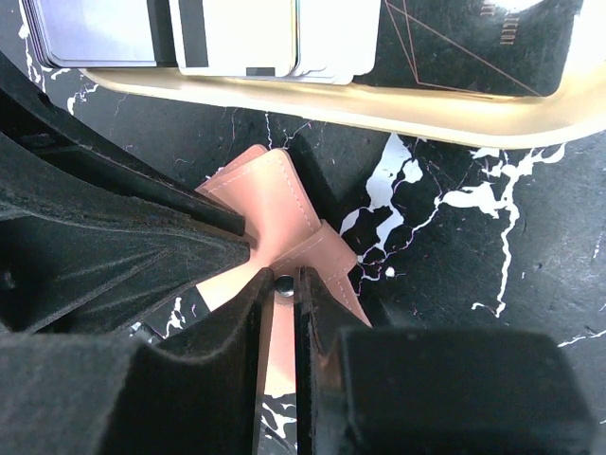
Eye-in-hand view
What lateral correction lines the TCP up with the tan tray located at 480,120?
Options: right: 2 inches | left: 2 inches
right: 2 inches
